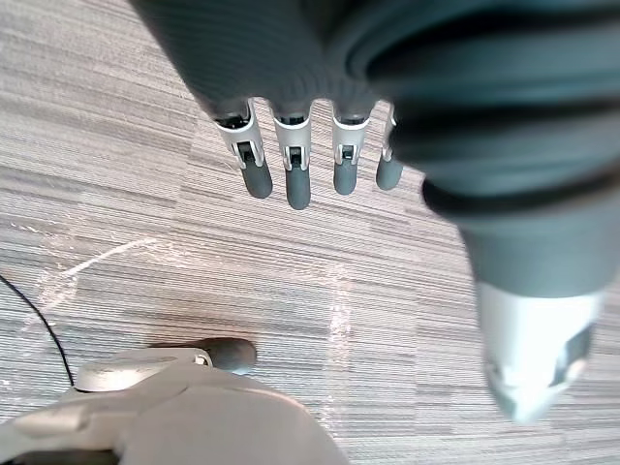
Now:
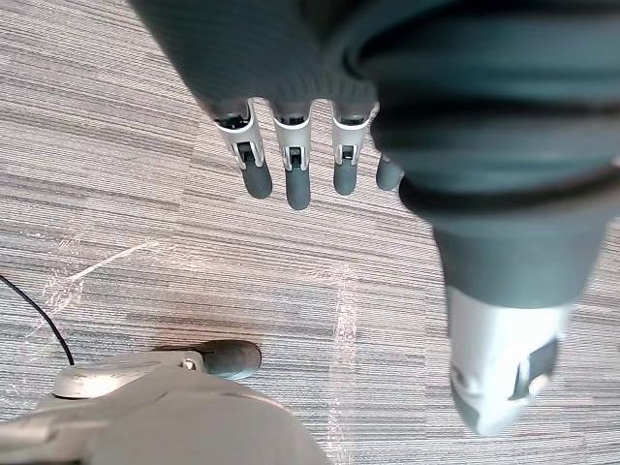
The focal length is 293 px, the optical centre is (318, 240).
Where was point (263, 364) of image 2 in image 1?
[259, 362]
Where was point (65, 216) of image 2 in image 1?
[59, 210]
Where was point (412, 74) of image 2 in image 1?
on the gripper
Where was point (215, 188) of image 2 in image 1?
[213, 186]
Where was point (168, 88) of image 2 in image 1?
[166, 83]
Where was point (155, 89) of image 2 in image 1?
[153, 84]
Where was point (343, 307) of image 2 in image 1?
[337, 307]
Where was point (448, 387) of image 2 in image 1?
[436, 385]
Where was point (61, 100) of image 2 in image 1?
[56, 91]
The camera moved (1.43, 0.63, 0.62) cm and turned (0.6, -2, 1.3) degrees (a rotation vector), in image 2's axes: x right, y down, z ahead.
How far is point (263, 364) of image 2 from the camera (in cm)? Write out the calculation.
In image 1: (259, 362)
Lens distortion: small
With the camera's turn undone = (259, 362) rotated by (-0.6, 2, -1.3) degrees = (272, 366)
Parallax in x = 272 - 263 = 9 px, too small to triangulate
Depth by eye ≈ 52.9 cm
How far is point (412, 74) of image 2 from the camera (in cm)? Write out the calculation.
In image 1: it moves with the camera, so can't triangulate
Depth by eye ≈ 4.5 cm
